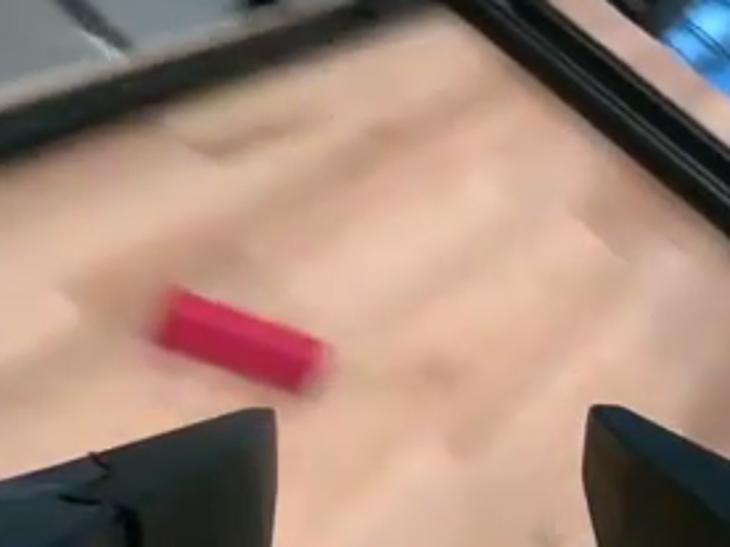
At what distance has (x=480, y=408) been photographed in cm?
42.2

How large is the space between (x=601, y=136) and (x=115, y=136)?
361 mm

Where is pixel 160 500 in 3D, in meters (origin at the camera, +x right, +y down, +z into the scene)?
(-0.018, 0.020, 0.075)

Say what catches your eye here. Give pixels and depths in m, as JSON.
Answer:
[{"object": "red bar", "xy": [242, 334], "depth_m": 0.369}]

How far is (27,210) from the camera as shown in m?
0.395

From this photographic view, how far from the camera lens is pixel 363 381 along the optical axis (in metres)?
0.405

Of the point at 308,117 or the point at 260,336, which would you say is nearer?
the point at 260,336

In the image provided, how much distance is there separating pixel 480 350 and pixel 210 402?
0.498 ft

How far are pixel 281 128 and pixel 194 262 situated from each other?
126 millimetres

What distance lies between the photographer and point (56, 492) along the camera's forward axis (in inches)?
2.75

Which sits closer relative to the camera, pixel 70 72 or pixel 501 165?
pixel 70 72

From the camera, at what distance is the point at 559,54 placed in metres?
0.658

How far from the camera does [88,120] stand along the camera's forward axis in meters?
0.438

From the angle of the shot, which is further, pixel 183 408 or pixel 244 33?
pixel 244 33

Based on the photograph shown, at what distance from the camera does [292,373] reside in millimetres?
379

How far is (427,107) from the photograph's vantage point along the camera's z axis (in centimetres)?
57.5

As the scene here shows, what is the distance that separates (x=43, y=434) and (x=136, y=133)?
0.185 meters

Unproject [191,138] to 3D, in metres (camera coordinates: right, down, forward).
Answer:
(-0.095, -0.073, 0.468)
